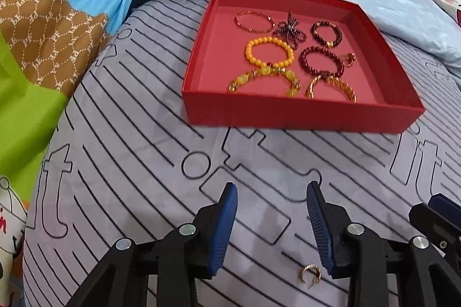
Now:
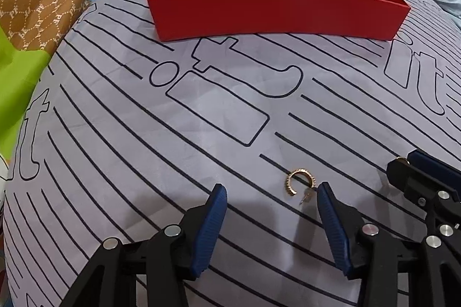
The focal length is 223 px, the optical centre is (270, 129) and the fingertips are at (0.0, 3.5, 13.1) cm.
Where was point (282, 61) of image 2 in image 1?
[304, 164]
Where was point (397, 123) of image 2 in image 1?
[394, 220]
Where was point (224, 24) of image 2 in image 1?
[254, 121]
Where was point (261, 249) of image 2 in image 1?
out of view
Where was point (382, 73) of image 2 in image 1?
[388, 172]
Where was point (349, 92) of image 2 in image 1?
[358, 195]
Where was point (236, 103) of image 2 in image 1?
[263, 206]
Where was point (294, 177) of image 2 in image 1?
[307, 270]
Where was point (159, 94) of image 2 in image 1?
[193, 187]
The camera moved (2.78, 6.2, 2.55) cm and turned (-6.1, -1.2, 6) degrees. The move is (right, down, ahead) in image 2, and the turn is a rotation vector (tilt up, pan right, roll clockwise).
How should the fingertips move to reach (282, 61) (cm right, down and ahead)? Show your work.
Match in image 1: (304, 164)
Lens distortion: small
Without the rotation = (304, 164) rotated by (6.1, 1.2, -6) degrees = (311, 136)
Shift in y = 136 − 61 = 75 px
Pixels from centre = 136 − 129 = 7 px
Depth = (focal length × move down − pixels from centre × move ahead) ÷ shift = (223 × 6.2 − 7 × 2.55) ÷ 75 = (1382.6 − 17.85) ÷ 75 = 1364.75 ÷ 75 = 18.2 cm
Right of the camera ≈ 1.0 cm
Down from the camera ≈ -5.7 cm
Offset = (right, down, depth) − fingertips = (1.0, -5.7, 18.2) − (0.0, 3.5, 13.1) = (1.0, -9.2, 5.1) cm
Between the fingers? no
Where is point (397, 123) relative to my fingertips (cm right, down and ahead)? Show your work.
Match in image 1: (394, 220)
Lens distortion: too large to triangulate
Depth ≈ 16.3 cm
Right of the camera ≈ 10.5 cm
Down from the camera ≈ -0.5 cm
Offset = (right, down, depth) − fingertips = (10.5, -0.5, 16.3) − (0.0, 3.5, 13.1) = (10.5, -4.0, 3.2) cm
Between the fingers? no
